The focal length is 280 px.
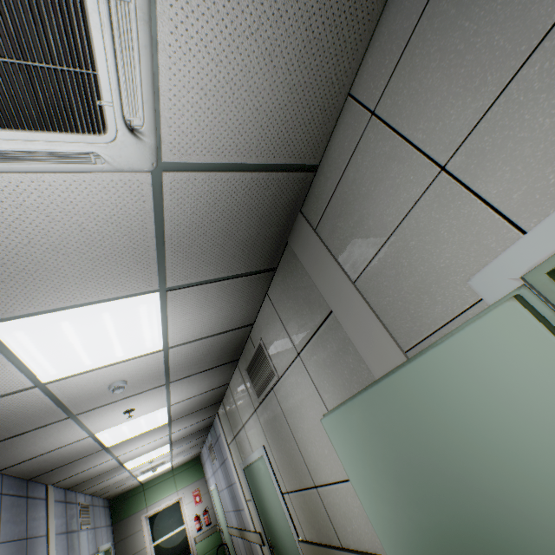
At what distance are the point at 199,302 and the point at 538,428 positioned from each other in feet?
7.09

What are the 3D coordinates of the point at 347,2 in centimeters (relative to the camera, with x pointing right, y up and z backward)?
(29, 114, -115)

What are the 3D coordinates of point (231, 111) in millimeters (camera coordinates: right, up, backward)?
(-215, 771, -1288)

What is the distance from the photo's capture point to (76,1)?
81cm

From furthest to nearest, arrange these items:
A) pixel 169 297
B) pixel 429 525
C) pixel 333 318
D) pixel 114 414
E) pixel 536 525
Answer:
pixel 114 414 > pixel 169 297 > pixel 333 318 > pixel 429 525 > pixel 536 525

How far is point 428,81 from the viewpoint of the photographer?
1.14m

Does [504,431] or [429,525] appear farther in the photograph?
[429,525]

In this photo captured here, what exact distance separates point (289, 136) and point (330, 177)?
372mm

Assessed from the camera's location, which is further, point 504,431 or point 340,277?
point 340,277

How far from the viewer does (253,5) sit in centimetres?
103

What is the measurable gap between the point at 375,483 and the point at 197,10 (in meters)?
2.33

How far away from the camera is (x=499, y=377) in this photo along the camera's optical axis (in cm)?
100

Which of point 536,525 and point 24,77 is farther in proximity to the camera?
point 536,525

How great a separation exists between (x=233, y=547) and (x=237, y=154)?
992cm

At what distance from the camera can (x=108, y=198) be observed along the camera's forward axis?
1353mm

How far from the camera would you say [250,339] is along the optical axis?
3525mm

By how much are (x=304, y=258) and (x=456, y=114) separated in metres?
1.23

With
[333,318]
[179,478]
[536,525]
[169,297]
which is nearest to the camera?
[536,525]

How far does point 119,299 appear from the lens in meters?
1.96

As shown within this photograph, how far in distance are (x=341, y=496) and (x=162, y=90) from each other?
119 inches

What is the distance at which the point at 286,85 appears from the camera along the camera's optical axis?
4.29 ft

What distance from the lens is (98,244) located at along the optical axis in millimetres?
1525

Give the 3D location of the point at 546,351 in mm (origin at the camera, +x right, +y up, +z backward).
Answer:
(855, -235, -881)
